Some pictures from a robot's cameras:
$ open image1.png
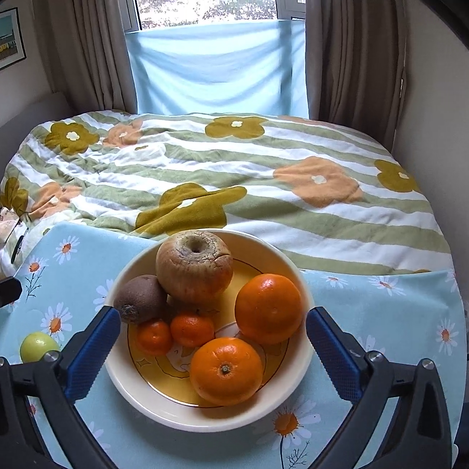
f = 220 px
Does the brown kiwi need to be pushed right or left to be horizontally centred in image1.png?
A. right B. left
A
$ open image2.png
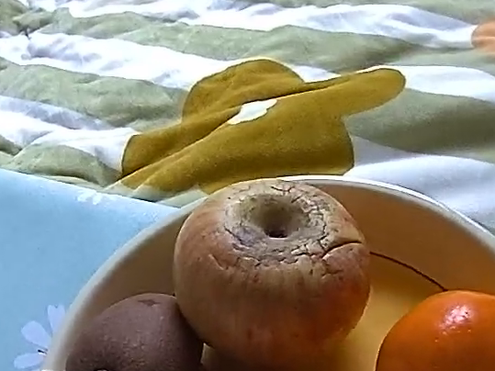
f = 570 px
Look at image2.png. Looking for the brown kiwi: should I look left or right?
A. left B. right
A
